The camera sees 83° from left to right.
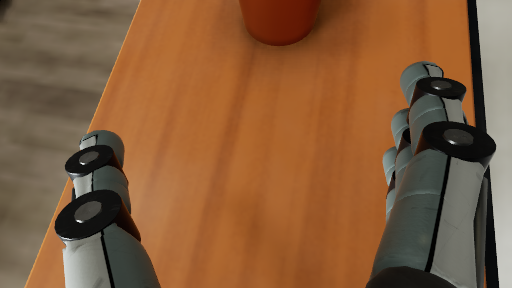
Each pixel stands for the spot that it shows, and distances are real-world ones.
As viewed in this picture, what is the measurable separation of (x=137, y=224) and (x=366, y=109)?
0.176 metres

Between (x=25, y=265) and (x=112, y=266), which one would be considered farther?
(x=25, y=265)

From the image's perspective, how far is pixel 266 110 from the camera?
21.2cm

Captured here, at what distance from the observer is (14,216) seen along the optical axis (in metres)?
1.317

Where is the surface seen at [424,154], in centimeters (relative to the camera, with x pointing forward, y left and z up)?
(6.5, -3.8, -0.2)

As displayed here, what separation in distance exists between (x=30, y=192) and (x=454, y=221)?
1.709 metres

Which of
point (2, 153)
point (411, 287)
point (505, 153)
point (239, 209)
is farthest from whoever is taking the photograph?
point (2, 153)

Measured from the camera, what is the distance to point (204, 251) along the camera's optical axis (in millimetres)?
181

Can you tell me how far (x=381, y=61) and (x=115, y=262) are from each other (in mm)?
219

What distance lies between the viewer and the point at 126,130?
21.3 centimetres

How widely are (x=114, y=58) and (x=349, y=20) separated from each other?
1635 millimetres

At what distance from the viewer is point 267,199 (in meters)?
0.190

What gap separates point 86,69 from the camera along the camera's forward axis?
1.568 metres

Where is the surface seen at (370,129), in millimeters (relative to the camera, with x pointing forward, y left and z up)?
(202, -80, 10)

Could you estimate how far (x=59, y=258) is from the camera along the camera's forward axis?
0.607ft

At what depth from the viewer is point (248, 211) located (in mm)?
188

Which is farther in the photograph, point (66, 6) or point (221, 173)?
point (66, 6)

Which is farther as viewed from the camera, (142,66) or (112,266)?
(142,66)

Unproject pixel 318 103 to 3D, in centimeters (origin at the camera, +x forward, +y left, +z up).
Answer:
(21.1, -4.6, 3.0)

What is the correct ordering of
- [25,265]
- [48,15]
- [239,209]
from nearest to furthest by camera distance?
[239,209]
[25,265]
[48,15]

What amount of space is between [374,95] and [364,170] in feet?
0.189

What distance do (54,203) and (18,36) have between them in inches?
41.81

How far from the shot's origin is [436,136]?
0.222ft
